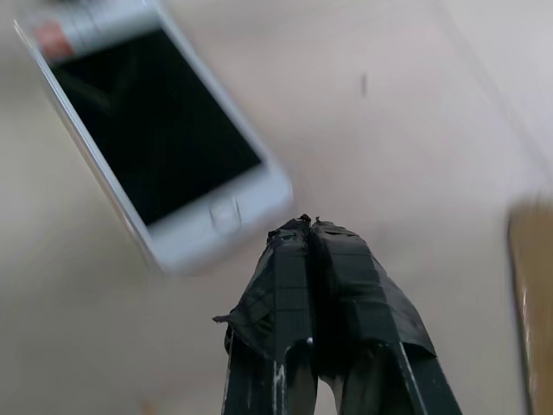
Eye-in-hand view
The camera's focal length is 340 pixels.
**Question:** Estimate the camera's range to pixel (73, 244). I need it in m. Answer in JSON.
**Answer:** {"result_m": 0.120}

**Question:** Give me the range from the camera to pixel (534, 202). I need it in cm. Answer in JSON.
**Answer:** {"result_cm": 16.1}

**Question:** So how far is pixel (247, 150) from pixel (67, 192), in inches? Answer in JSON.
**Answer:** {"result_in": 2.7}

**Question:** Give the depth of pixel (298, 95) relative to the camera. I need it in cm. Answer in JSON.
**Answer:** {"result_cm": 15.5}

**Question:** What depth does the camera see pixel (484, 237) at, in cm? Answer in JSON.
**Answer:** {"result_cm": 15.0}

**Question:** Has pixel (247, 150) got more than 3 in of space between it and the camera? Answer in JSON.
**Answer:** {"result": true}

